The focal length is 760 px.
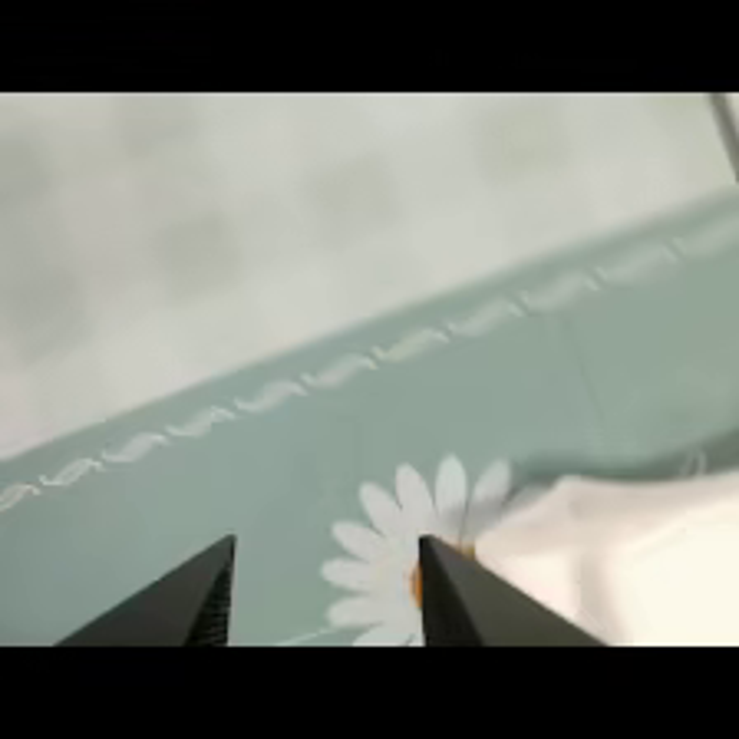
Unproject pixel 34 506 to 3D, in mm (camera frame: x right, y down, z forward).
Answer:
(-146, 49, 387)

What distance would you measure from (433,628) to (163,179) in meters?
0.29

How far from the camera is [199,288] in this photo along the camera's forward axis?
0.38m

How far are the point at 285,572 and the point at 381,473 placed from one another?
6.7 cm

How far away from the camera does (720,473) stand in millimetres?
343

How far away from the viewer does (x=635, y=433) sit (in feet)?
1.14

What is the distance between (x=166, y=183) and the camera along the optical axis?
0.39 meters

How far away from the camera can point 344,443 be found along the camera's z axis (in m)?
0.36

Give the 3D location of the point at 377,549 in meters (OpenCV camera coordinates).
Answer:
(0.027, 0.065, 0.357)

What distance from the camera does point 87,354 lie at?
386 millimetres

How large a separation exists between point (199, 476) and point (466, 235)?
0.17 meters

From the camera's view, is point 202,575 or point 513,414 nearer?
point 202,575

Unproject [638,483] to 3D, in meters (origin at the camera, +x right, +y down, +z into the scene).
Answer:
(0.146, 0.033, 0.348)

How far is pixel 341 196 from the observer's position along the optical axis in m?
0.37

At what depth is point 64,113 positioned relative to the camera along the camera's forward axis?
1.295 ft

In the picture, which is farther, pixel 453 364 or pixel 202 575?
pixel 453 364

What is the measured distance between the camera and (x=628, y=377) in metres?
0.35

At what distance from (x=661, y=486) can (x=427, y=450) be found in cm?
10.7

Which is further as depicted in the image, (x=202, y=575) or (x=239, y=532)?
(x=239, y=532)

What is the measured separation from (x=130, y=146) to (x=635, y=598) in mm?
329

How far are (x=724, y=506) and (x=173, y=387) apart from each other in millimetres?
260
